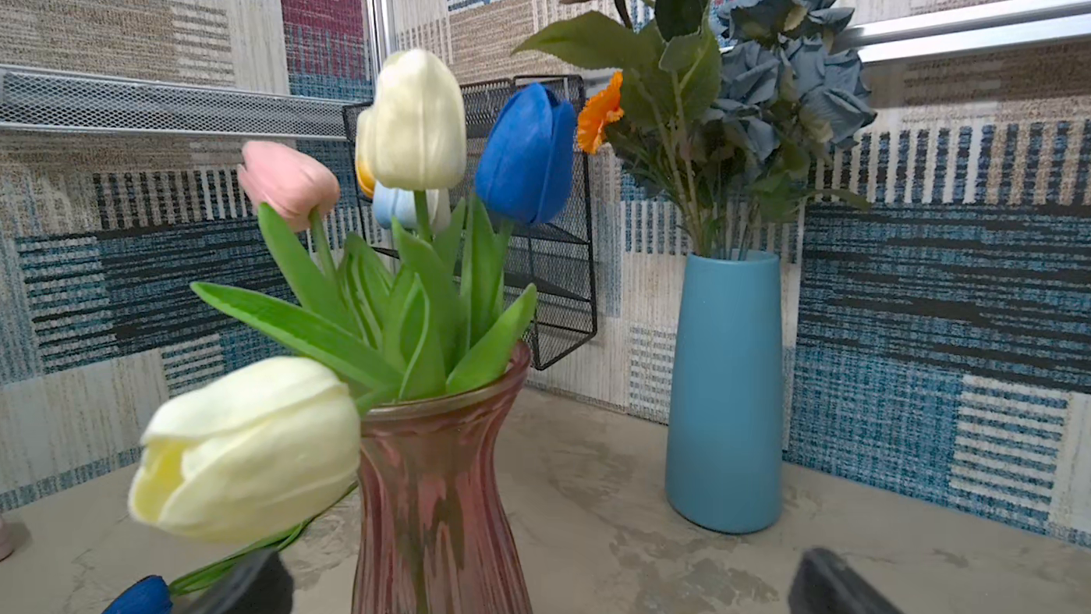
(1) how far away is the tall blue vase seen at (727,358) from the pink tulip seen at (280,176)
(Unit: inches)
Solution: 13.2 in
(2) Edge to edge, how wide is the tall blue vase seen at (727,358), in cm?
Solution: 8.7 cm
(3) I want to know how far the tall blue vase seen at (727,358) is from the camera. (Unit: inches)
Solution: 16.3 in
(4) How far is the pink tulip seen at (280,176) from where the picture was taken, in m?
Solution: 0.227 m
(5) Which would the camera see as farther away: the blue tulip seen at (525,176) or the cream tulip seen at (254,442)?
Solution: the blue tulip
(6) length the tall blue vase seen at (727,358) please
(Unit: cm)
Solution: 21.1 cm
